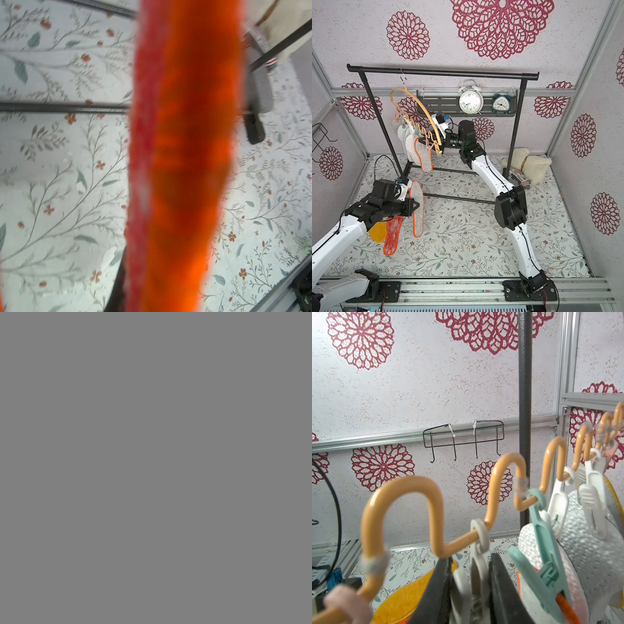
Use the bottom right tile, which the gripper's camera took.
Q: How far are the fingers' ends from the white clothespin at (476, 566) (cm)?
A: 1.6 centimetres
